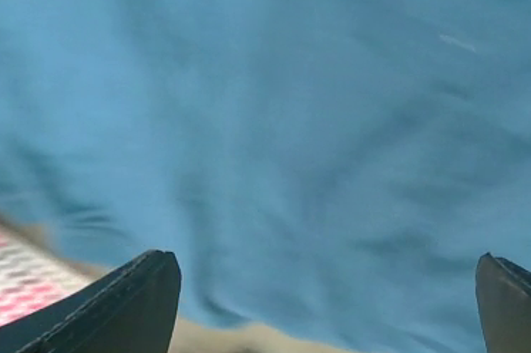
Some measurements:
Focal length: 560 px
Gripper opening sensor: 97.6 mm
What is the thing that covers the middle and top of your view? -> A wrinkled blue cloth
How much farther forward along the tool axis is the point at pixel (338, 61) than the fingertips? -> 11.8 centimetres
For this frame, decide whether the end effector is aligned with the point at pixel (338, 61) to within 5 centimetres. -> yes
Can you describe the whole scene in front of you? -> A wrinkled blue cloth fills most of my view, lying over a beige surface that shows along the bottom. At the lower left there is something with a white, pink and red pattern. My dark gripper fingers reach in from the two lower corners.
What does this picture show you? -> It shows a rumpled piece of blue fabric on a beige surface, seen between my two dark gripper fingers.
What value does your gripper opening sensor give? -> My gripper opening sensor reads 97.6 mm.
